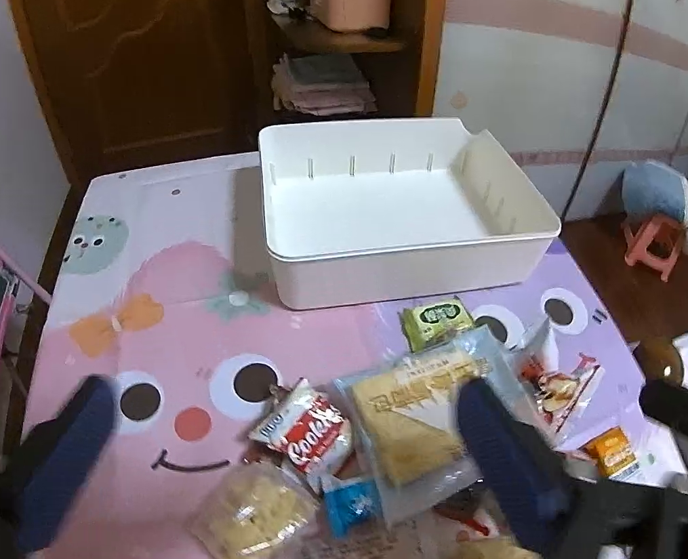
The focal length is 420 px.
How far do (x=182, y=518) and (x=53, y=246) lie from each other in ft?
4.660

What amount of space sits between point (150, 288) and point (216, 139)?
134.5 centimetres

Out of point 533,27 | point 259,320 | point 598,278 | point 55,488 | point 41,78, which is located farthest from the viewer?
point 598,278

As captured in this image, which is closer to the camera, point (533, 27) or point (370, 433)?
point (370, 433)

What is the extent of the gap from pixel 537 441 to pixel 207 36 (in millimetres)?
1593

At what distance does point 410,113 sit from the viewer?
1057mm

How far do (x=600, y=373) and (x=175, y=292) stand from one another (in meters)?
0.447

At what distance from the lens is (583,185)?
1477mm

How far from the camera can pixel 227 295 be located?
0.438 m

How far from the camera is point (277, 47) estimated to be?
136.3 cm

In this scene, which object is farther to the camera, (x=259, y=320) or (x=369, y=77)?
(x=369, y=77)

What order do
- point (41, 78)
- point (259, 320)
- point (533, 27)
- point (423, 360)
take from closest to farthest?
point (423, 360)
point (259, 320)
point (533, 27)
point (41, 78)

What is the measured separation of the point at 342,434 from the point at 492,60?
105.9 centimetres

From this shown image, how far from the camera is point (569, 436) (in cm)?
34.2

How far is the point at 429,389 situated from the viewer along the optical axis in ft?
1.060

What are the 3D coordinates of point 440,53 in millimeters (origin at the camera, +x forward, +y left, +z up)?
(917, -259, 557)

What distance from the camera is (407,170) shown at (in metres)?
0.598

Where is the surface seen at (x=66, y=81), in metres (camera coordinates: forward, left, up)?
(1.197, 1.031, 0.761)

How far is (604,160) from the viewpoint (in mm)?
1398

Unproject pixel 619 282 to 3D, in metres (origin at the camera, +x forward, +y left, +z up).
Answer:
(1.438, -1.136, -0.023)

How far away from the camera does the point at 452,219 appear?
1.777 feet

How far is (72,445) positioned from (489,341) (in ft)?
1.130

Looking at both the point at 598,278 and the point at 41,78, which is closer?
the point at 41,78
